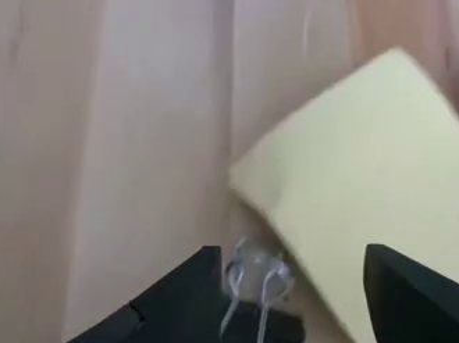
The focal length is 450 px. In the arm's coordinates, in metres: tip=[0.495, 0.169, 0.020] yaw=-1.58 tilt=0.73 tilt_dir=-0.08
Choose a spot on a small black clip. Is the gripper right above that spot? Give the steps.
Small black clip: at (260, 338)
Spot straight below the gripper: (289, 289)
Offset right in the image ~ -0.009 m
Offset up in the image ~ -0.014 m
Image right, in the arm's axes = (cos(yaw), sin(yaw)) = (cos(-1.58), sin(-1.58)) = (-0.009, -1.000)
Image up, in the arm's axes = (-sin(yaw), cos(yaw)) = (1.000, -0.009)
Move = offset right * image right + offset up * image up = -0.009 * (-0.009, -1.000) + (-0.014) * (1.000, -0.009) = (-0.014, 0.009) m
New position = tip + move = (0.495, 0.169) + (-0.014, 0.009) = (0.481, 0.178) m
Length of the move = sqrt((-0.014)**2 + 0.009**2) = 0.017 m
Lined up (within 0.02 m)? 0.017 < 0.02, so yes
